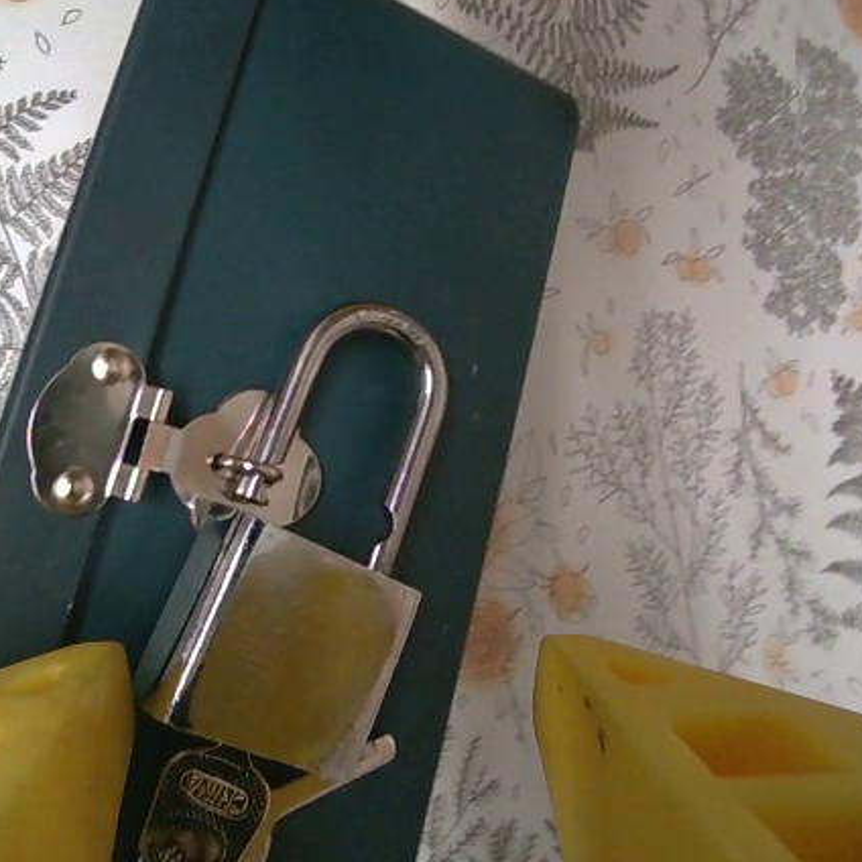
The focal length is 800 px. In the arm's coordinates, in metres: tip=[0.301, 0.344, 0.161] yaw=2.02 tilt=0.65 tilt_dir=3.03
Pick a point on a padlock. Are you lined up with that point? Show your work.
Padlock: pixel (299, 641)
Where the gripper would land if lowered vertically: (293, 648)
Error right in the image ≈ 0.001 m
Error up in the image ≈ 0.000 m
Image right, in the arm's axes = (cos(yaw), sin(yaw)) = (cos(2.02), sin(2.02)) = (-0.434, 0.901)
Image up, in the arm's axes = (-sin(yaw), cos(yaw)) = (-0.901, -0.434)
Move = error right · image right + error up · image up = 0.001 · (-0.434, 0.901) + 0.000 · (-0.901, -0.434) = (0.000, 0.001) m
Goal = tip + move = (0.301, 0.344) + (0.000, 0.001) = (0.301, 0.345) m
Length of the move = √(0.000² + 0.001²) = 0.001 m
Lined up (within 0.02 m)? 0.001 < 0.02, so yes
